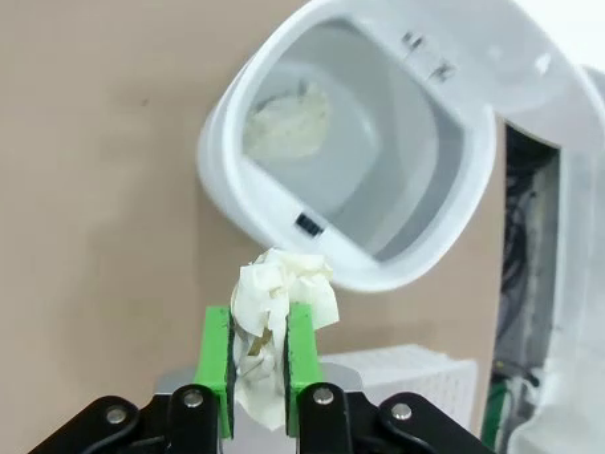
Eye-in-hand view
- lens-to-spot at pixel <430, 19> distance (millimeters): 196
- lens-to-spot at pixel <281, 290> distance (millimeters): 137
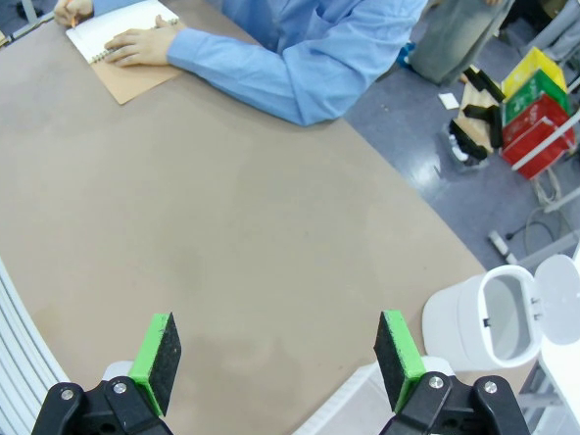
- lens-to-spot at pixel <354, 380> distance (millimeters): 405
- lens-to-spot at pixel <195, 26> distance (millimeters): 639
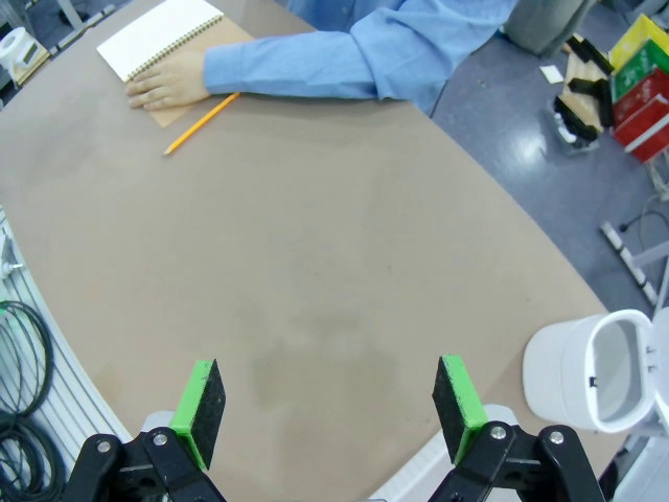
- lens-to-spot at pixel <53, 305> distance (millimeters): 429
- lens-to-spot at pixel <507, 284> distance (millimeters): 469
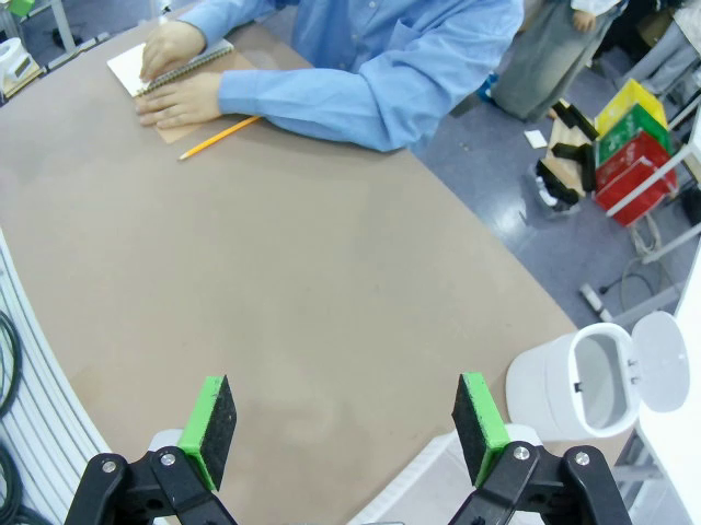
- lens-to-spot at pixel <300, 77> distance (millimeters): 538
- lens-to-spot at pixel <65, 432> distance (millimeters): 466
